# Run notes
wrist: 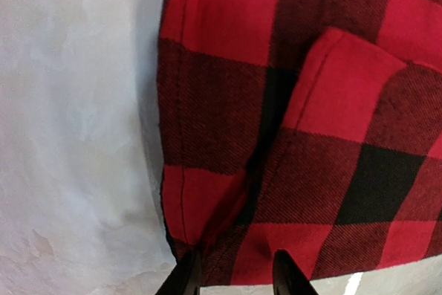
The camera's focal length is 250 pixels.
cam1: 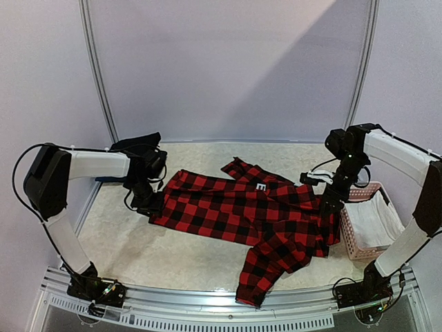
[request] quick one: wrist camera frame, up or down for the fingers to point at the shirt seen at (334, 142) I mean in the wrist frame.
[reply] Up.
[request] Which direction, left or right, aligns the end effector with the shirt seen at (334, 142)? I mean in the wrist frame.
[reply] Right.
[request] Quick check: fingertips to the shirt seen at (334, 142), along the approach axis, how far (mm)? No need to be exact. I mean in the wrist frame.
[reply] Approximately 17mm.
